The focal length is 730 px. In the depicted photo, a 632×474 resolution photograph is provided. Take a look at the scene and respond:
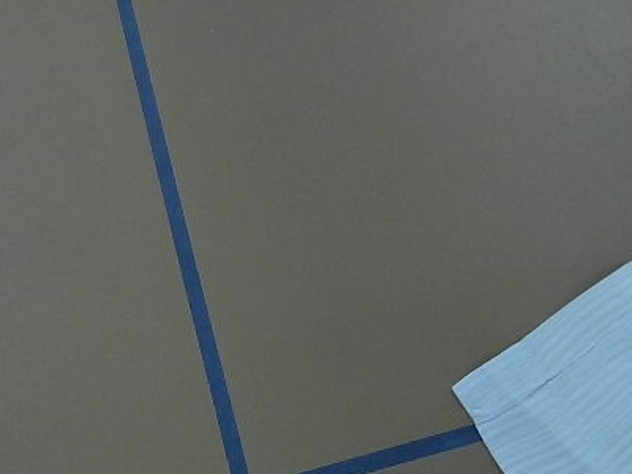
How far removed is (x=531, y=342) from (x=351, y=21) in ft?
0.773

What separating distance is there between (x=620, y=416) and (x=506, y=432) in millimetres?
63

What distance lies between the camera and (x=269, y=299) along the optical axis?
17.10 inches

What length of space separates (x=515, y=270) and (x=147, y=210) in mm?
225

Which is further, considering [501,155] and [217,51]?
[217,51]

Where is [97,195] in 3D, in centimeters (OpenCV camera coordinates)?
(-13.8, -2.6, 46.1)

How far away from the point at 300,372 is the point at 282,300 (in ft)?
0.144

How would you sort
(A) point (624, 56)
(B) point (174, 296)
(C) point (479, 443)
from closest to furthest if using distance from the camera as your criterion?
1. (C) point (479, 443)
2. (B) point (174, 296)
3. (A) point (624, 56)

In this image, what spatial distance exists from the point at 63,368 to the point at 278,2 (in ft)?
0.902

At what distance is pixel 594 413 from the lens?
406mm

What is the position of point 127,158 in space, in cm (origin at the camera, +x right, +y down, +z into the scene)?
(-12.0, -5.0, 46.8)

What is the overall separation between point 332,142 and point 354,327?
11.9 cm

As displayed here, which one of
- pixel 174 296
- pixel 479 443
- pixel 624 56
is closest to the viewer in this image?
pixel 479 443

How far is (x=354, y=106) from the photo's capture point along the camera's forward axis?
18.61 inches

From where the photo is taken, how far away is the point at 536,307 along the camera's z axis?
1.402 ft

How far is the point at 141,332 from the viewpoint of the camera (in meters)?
0.431

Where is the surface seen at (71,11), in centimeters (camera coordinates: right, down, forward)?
(-16.7, -15.3, 50.5)

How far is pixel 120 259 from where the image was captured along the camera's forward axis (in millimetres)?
446

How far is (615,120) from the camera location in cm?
46.2

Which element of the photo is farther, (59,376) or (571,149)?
(571,149)

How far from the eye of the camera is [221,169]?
1.518ft

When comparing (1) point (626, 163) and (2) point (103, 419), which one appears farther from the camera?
(1) point (626, 163)

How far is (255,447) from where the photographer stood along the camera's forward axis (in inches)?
16.03
